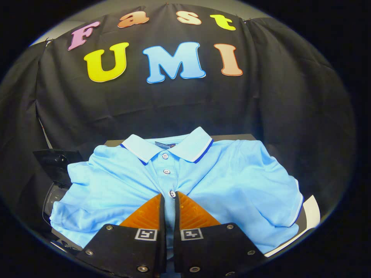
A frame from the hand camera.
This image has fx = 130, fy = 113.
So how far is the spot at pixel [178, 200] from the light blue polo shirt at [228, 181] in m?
A straight line from the spot at pixel [178, 200] to the light blue polo shirt at [228, 181] would be 0.076 m long.

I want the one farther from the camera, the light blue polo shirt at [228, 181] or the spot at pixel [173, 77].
Between the spot at pixel [173, 77] and the light blue polo shirt at [228, 181], the one that lies farther from the camera is the spot at pixel [173, 77].

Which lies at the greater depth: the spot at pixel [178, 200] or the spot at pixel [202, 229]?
As for the spot at pixel [178, 200] and the spot at pixel [202, 229], the farther away is the spot at pixel [178, 200].

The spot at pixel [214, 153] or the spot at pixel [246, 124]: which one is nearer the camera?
Comparing the spot at pixel [214, 153] with the spot at pixel [246, 124], the nearer to the camera is the spot at pixel [214, 153].

